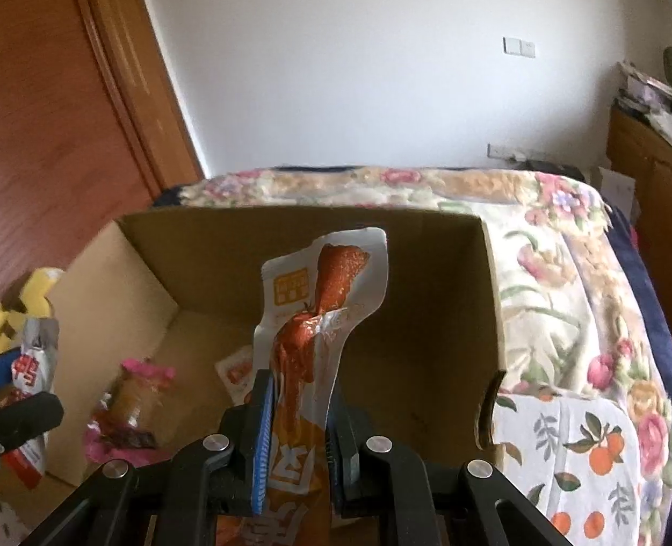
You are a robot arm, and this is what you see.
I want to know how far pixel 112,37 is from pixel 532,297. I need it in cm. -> Close to 133.6cm.
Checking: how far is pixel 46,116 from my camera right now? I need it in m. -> It's 0.529m away.
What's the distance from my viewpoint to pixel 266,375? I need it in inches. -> I'd estimate 4.3in.
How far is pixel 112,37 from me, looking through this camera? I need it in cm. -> It's roughly 65.2cm from the lens.
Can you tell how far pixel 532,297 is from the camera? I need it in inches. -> I'd say 23.9in.
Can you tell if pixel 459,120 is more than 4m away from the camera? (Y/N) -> N.
